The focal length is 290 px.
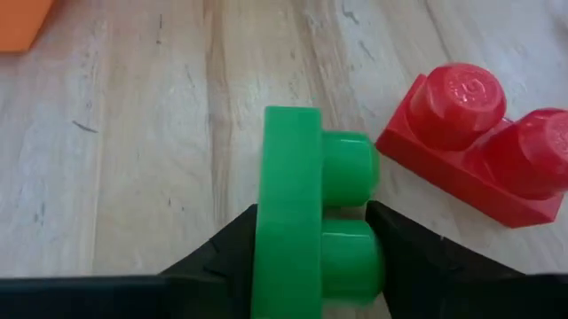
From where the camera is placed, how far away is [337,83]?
0.446 feet

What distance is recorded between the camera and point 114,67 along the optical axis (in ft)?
0.450

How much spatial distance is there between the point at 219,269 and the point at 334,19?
13.8 cm

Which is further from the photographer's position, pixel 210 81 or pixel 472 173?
pixel 210 81

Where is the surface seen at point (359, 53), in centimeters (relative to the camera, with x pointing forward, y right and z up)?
(14.2, 3.7, 5.4)

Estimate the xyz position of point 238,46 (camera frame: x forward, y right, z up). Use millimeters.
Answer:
(142, -24, 58)

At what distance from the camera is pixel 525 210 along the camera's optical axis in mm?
99

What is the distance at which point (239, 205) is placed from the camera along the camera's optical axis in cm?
11.5

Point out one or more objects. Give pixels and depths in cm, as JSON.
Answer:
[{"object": "green brick", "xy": [315, 213], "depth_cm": 8.5}]

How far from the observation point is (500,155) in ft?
0.311

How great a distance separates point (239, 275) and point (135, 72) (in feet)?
0.377

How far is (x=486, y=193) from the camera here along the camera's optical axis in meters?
0.104

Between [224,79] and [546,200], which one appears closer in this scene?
[546,200]

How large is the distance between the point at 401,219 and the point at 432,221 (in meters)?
0.036

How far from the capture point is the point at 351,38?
0.145 metres

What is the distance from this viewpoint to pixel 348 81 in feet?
0.448

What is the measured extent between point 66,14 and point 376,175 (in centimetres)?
17.4

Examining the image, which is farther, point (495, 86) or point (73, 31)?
point (73, 31)
